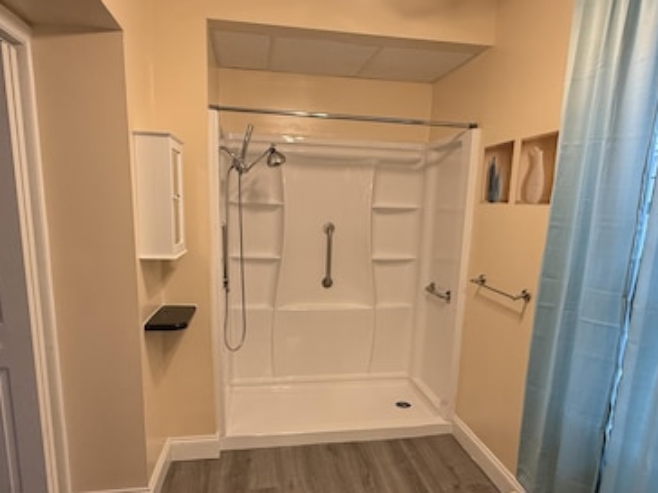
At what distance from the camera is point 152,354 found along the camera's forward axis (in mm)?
2229

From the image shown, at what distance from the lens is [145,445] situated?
6.57 feet

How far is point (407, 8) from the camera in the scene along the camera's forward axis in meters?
2.41

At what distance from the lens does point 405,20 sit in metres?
2.41

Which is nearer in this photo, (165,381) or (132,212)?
(132,212)

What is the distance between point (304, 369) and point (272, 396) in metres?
0.43

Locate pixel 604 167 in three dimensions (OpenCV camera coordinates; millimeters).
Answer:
(942, -260, 1559)

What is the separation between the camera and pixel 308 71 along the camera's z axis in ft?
11.0

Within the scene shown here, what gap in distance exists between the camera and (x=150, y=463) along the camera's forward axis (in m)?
2.10

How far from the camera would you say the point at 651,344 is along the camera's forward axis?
130 cm

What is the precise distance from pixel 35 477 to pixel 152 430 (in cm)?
51

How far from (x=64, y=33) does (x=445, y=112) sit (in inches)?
89.3

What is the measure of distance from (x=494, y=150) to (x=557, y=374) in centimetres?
130

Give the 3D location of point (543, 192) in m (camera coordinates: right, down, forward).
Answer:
(0.98, -0.23, 2.08)

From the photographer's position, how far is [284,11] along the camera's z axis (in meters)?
2.34

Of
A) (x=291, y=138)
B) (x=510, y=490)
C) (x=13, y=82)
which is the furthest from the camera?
(x=291, y=138)

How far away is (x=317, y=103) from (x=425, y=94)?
2.66 ft

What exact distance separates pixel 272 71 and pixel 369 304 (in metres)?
1.88

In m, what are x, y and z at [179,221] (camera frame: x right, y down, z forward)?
(-0.71, -0.10, 2.24)

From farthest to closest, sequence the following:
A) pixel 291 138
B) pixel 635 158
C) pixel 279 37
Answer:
pixel 291 138
pixel 279 37
pixel 635 158

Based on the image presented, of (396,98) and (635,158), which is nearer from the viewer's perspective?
(635,158)

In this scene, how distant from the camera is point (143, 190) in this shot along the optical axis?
80.6 inches
